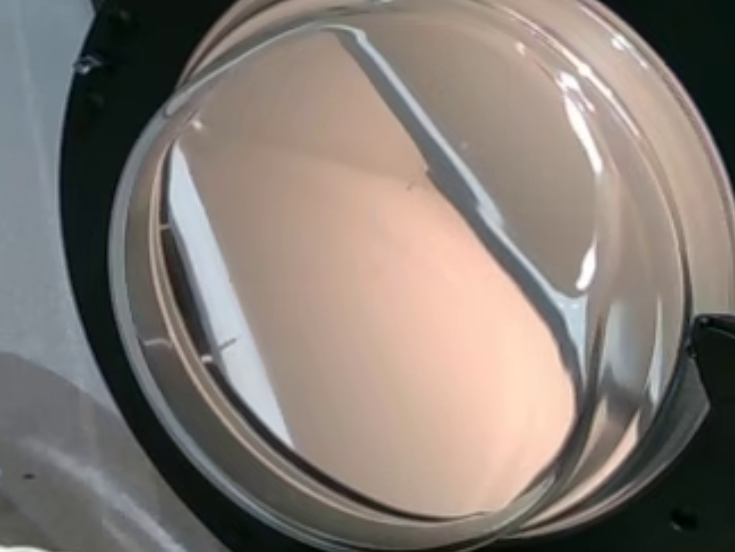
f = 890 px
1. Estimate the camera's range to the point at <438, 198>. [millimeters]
363 mm
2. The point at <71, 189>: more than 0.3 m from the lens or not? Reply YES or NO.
YES
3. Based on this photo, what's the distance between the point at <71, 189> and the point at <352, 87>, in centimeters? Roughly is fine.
20 cm
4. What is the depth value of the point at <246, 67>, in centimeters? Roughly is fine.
37 cm
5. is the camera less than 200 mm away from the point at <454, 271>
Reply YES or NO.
NO
